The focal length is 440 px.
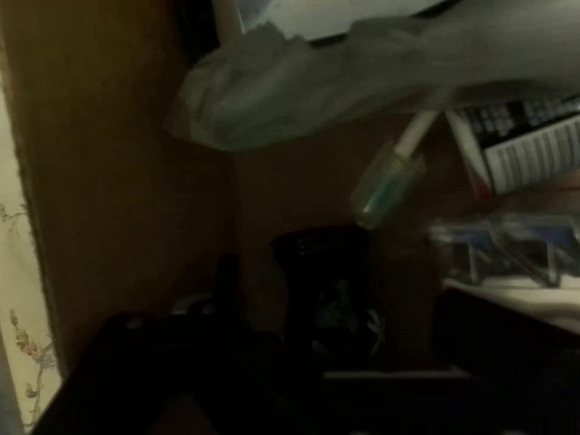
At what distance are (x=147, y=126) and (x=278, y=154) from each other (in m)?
0.049

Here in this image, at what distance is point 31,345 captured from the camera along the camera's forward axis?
0.211 m

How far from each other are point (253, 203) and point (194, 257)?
0.033 metres

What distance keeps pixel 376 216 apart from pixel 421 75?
0.045 meters

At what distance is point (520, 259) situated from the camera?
0.119 m

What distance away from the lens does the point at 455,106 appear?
0.117 meters

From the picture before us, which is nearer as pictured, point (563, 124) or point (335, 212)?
point (563, 124)

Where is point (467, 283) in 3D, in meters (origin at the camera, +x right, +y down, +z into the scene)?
(0.050, 0.019, 0.130)

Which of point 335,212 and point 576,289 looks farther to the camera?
point 335,212

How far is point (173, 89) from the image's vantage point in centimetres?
14.7

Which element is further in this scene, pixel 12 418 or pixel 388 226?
pixel 12 418

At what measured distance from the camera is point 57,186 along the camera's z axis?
0.339ft

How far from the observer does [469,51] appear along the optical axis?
4.13 inches

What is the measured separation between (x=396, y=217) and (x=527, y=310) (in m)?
0.045

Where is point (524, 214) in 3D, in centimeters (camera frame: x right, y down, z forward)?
(6.0, -0.1, 11.8)

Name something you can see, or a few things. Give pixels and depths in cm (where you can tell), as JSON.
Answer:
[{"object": "grey bag", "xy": [319, 99], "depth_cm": 11.9}, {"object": "small capped tube", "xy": [383, 183], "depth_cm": 13.7}, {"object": "clear pack", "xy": [536, 254]}, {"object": "barcoded carton", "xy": [560, 135], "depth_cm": 11.3}]

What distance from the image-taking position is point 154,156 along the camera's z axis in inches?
5.40

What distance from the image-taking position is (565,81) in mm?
106
